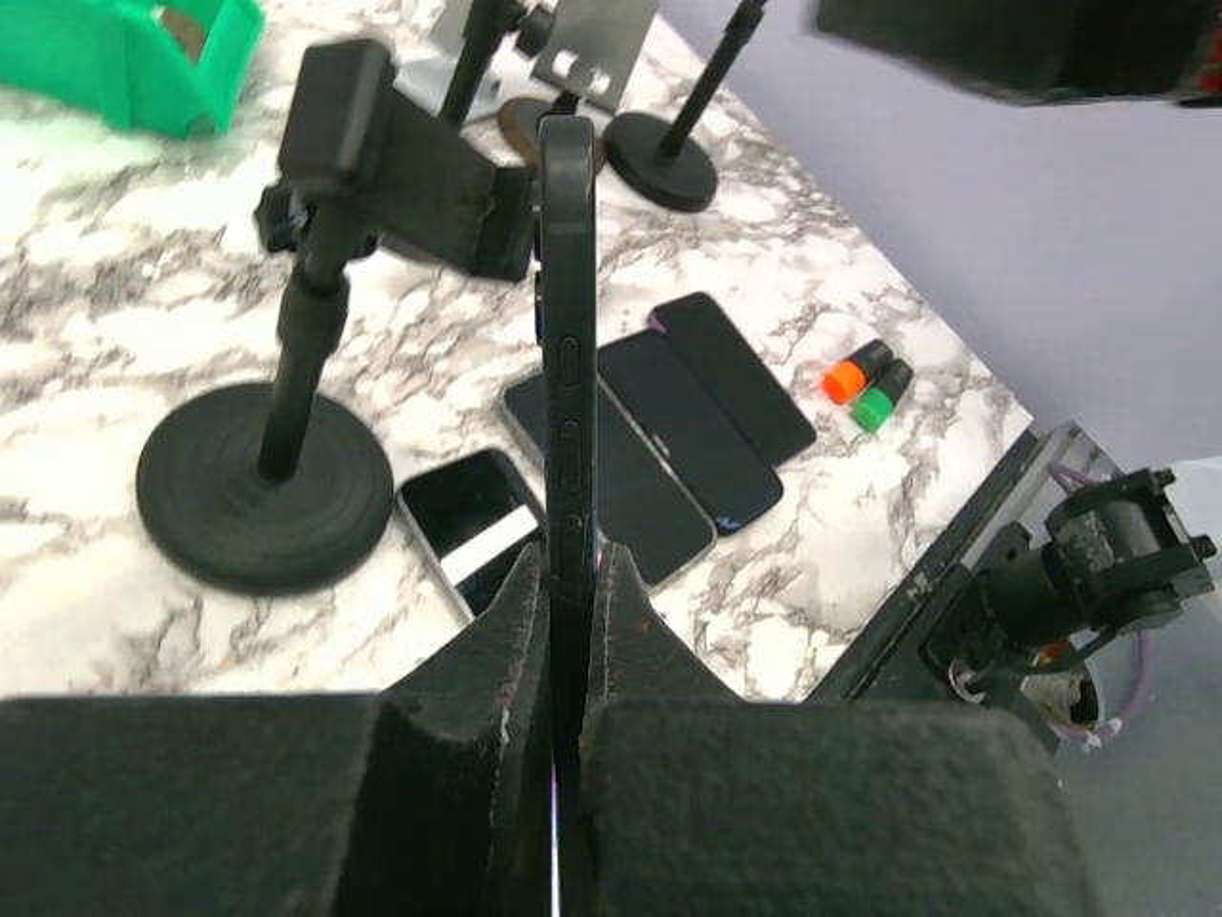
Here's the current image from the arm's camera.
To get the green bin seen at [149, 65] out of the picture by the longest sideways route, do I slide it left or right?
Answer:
Right
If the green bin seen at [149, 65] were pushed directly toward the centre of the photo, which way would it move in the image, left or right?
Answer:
Right
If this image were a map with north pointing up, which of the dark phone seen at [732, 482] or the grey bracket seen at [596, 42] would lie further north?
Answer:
The grey bracket
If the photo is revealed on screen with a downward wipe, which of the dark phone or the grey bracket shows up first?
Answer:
The grey bracket
